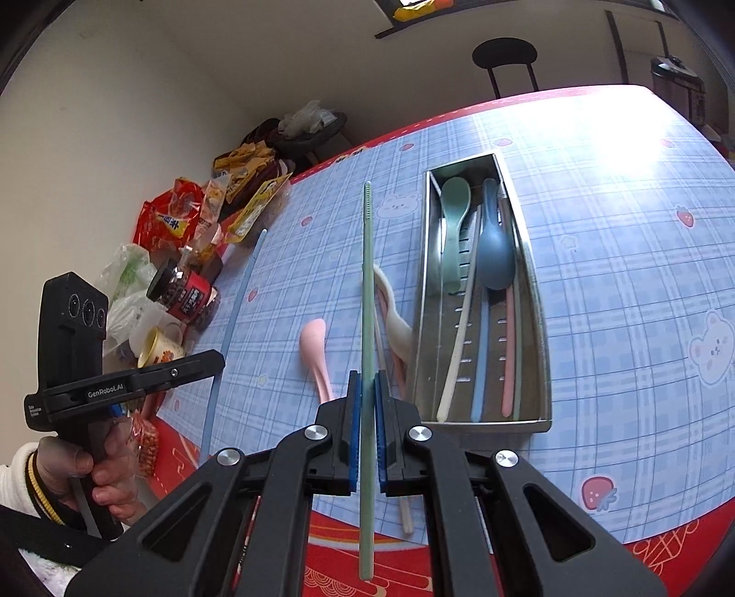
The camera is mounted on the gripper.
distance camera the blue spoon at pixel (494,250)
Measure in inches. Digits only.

8.7

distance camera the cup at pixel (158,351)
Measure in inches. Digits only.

16.9

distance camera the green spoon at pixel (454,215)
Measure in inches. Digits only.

11.2

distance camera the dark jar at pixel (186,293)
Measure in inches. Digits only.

17.8

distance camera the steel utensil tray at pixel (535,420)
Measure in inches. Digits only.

5.1

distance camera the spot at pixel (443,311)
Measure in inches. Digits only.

9.7

